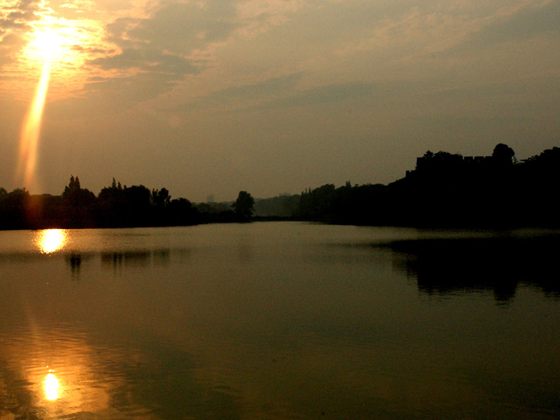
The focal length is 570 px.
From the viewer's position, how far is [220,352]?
16.4 m

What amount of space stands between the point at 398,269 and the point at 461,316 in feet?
56.1

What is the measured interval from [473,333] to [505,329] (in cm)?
143

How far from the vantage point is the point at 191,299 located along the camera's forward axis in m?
26.1

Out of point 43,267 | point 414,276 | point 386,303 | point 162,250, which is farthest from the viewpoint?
point 162,250

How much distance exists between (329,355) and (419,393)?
3541 mm

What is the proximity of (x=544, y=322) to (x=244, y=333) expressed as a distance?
10417 millimetres

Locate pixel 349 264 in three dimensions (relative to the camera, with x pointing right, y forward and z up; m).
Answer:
(5.07, 41.75, -4.03)

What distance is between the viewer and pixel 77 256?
170 ft

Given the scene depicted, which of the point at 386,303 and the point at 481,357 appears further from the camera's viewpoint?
the point at 386,303

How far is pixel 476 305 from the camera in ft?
76.5

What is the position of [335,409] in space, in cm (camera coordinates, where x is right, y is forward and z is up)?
(114, 1175, -411)

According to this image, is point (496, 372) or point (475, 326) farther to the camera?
point (475, 326)

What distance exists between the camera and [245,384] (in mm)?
13412

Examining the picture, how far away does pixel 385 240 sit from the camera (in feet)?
251

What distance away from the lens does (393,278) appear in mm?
33300

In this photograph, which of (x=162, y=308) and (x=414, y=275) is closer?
(x=162, y=308)

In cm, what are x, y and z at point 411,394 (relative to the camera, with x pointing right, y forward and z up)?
(290, 1263, -409)

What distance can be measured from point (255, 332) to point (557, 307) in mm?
12508

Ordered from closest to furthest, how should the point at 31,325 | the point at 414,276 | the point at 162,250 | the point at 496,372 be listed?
the point at 496,372
the point at 31,325
the point at 414,276
the point at 162,250

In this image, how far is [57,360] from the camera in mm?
15644

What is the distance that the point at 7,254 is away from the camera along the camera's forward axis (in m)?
55.5

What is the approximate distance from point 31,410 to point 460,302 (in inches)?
703
